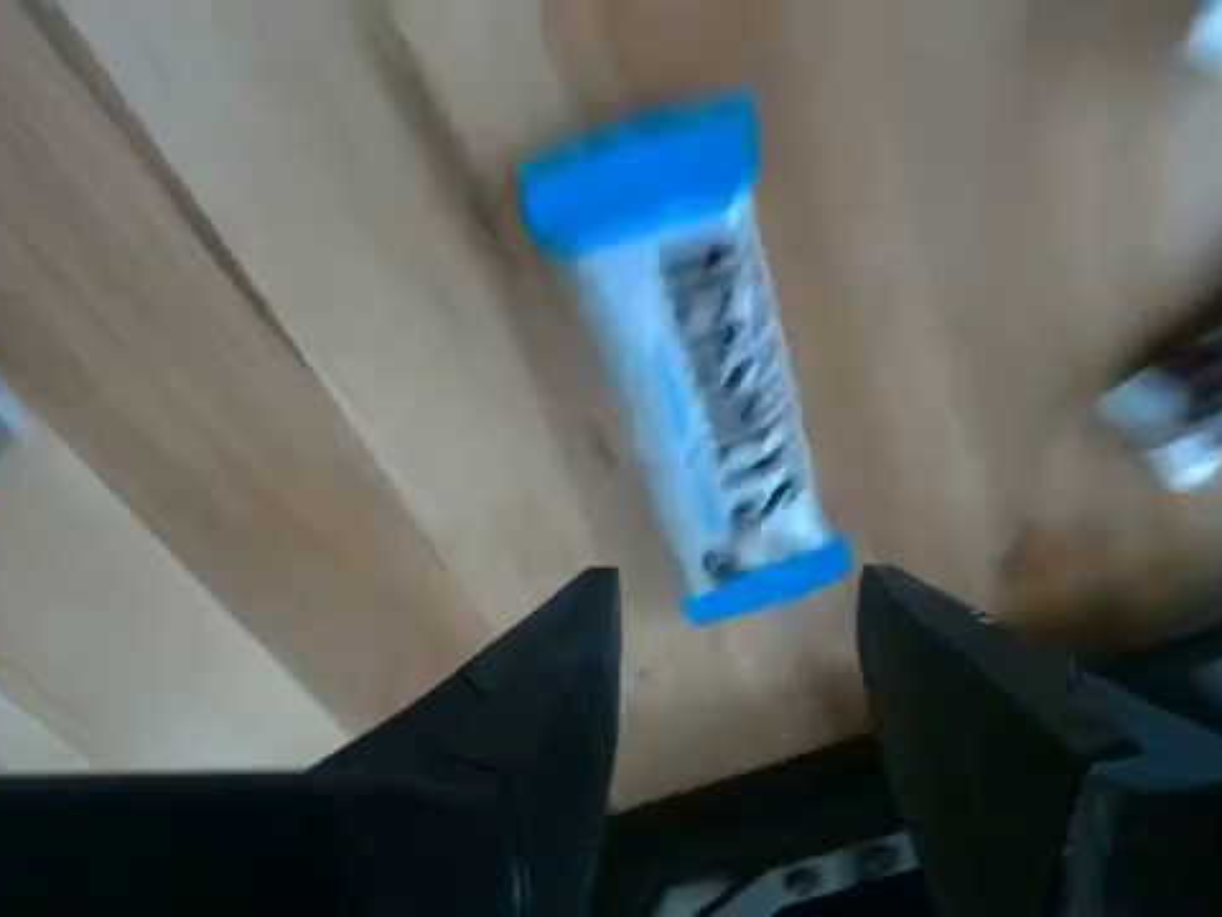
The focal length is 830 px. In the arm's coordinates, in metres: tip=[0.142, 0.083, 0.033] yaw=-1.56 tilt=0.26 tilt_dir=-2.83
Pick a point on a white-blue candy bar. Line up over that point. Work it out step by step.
White-blue candy bar: pixel (698, 419)
Going straight down, the gripper lands at: (720, 436)
Error right in the picture ≈ -0.004 m
Error up in the picture ≈ 0.004 m
Picture right, in the arm's axes = (cos(yaw), sin(yaw)) = (cos(-1.56), sin(-1.56)) = (0.011, -1.000)
Picture up, in the arm's axes = (-sin(yaw), cos(yaw)) = (1.000, 0.011)
Move = error right * picture right + error up * picture up = -0.004 * (0.011, -1.000) + 0.004 * (1.000, 0.011) = (0.004, 0.004) m
Target = tip + move = (0.142, 0.083) + (0.004, 0.004) = (0.146, 0.087) m
Length of the move = sqrt(0.004^2 + 0.004^2) = 0.006 m
Lined up already (within 0.02 m)? 0.006 < 0.02, so yes
